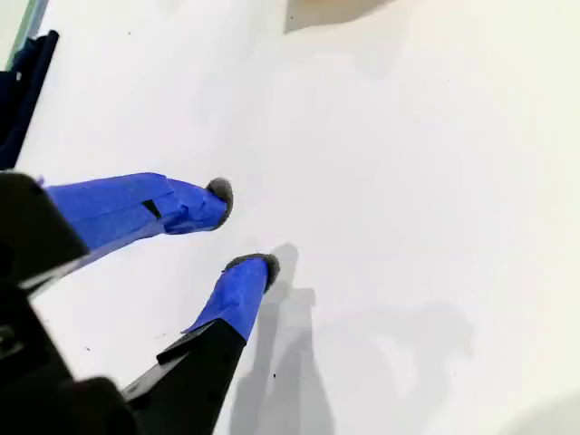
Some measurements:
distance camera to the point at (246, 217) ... 0.20 metres
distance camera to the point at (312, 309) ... 0.16 metres
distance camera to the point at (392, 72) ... 0.16 metres
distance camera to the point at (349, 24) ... 0.19 metres
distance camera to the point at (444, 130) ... 0.14 metres
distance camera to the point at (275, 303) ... 0.17 metres
